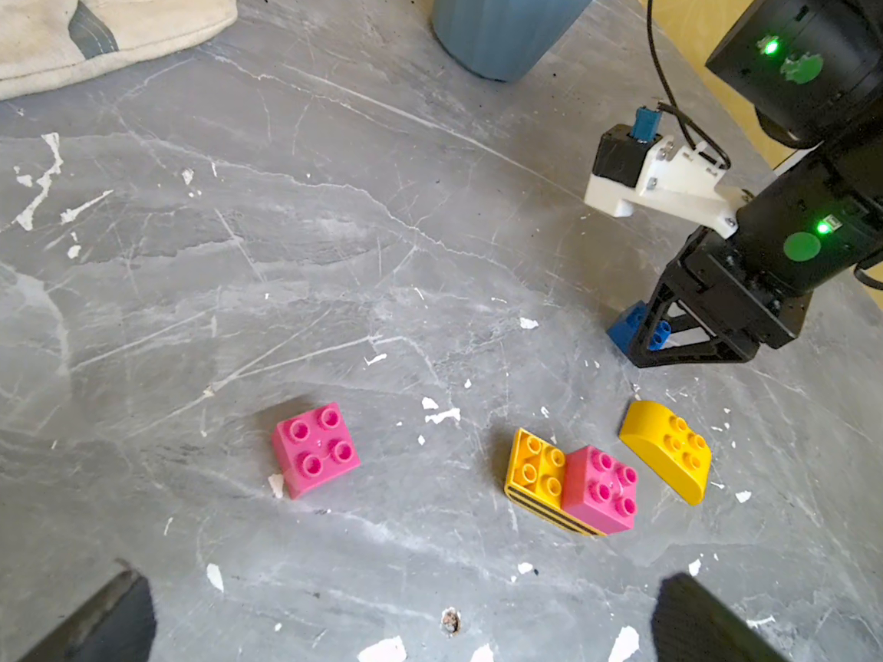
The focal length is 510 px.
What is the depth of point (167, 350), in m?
0.250
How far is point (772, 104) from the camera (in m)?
0.229
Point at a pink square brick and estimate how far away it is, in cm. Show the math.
Location: (316, 450)
Edge pixels: (280, 463), (350, 435)
Span in the image = sqrt((350 - 280)^2 + (463 - 435)^2) = 75 px
Actual span: about 3.4 cm
Depth = focal length * actual span / span in the image = 510 * 3.4 / 75 = 23.1 cm
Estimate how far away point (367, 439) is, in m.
0.269
